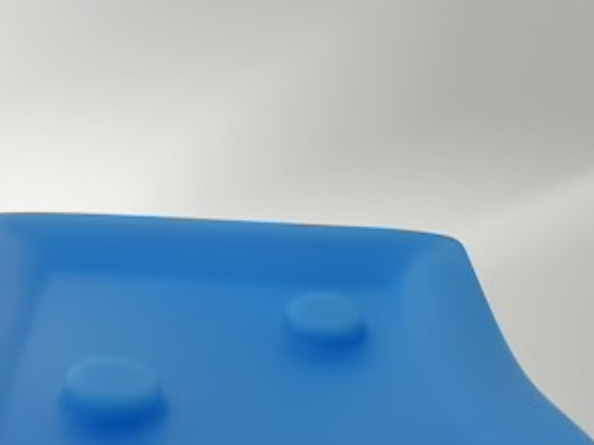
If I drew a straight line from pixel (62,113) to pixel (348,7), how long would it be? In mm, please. 65 millimeters
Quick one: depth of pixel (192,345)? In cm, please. 8.7 centimeters
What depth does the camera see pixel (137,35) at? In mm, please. 216 millimeters
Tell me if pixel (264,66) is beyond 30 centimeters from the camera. No
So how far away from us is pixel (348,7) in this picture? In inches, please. 8.5 inches
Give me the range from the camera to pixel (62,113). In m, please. 0.220 meters
